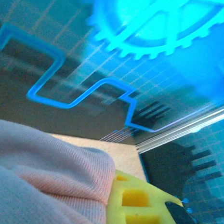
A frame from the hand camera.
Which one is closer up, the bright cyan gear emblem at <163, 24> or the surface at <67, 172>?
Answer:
surface at <67, 172>
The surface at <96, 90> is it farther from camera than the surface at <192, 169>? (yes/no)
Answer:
No.
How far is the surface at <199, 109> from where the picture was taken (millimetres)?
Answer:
733
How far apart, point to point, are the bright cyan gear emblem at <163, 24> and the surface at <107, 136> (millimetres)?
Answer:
499
